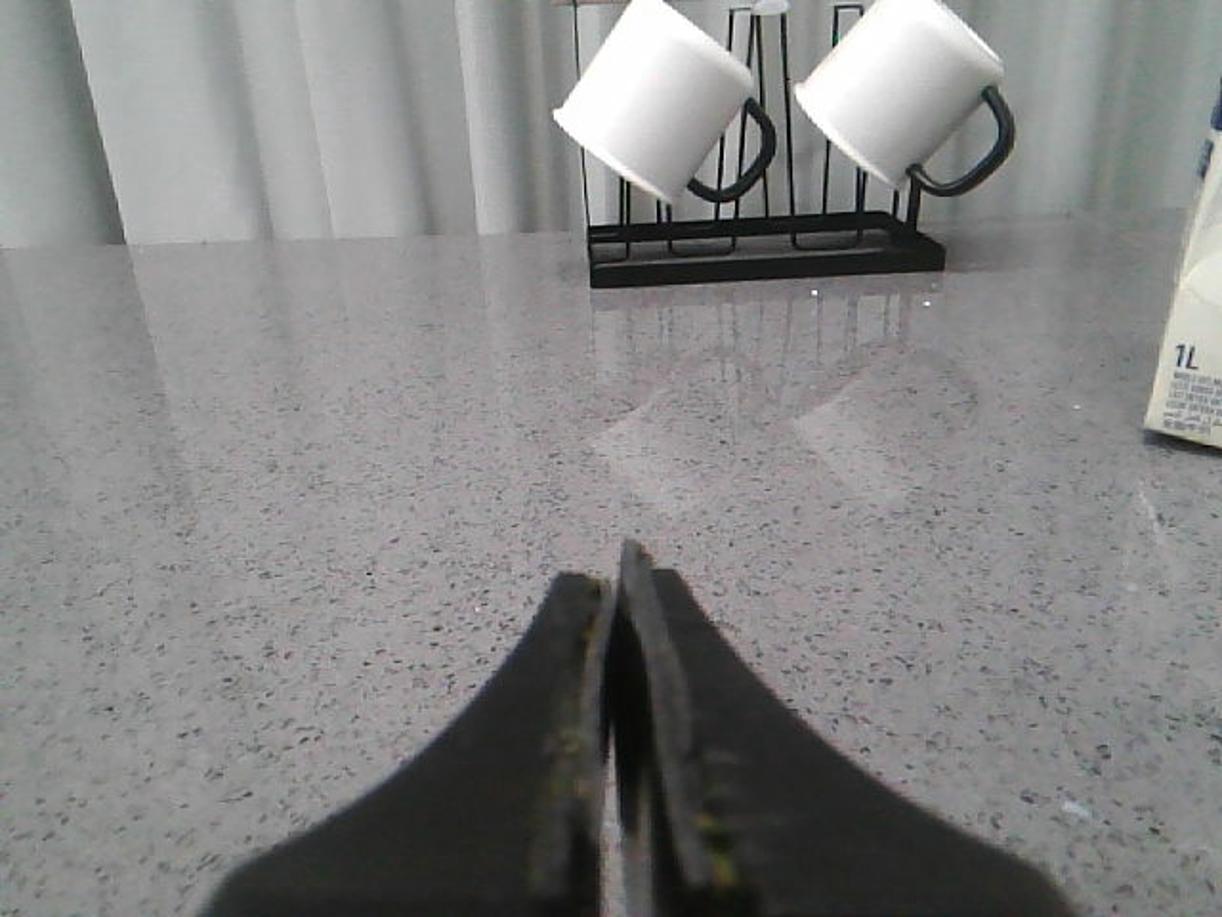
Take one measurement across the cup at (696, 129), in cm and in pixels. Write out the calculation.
True size ~ 12.2 cm
Edge pixels: (598, 54), (759, 177)
Apparent size = sqrt((759 - 598)**2 + (177 - 54)**2) = 203 px
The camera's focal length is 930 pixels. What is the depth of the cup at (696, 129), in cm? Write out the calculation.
Distance = focal length * true size / apparent size = 930 * 12.2 / 203 = 55.9 cm
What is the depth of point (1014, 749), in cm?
21.2
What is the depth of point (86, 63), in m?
0.74
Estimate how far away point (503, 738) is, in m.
0.08
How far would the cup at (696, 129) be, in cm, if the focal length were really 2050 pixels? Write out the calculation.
Distance = focal length * true size / apparent size = 2050 * 12.2 / 203 = 123.2 cm
